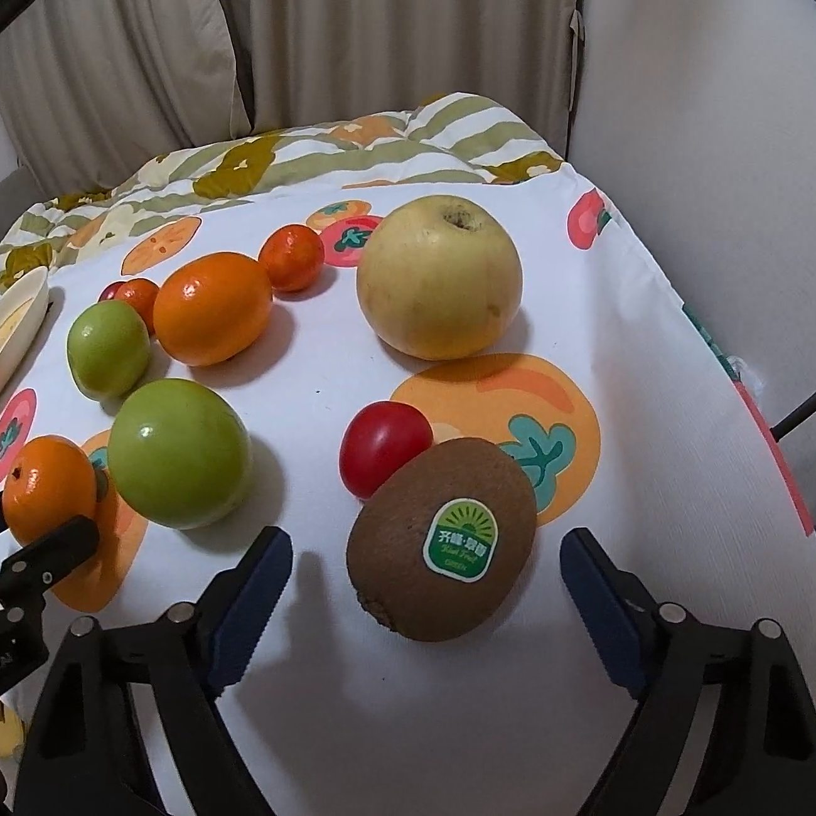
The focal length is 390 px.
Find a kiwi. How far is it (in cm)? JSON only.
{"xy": [440, 542], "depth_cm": 9.1}
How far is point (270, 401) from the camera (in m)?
0.161
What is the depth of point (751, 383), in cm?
45.5
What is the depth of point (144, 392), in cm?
10.6
